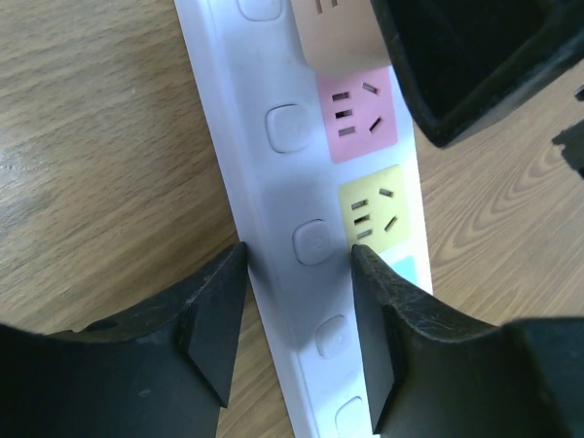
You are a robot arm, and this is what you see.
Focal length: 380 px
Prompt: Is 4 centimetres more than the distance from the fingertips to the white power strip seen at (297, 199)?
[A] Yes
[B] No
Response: [A]

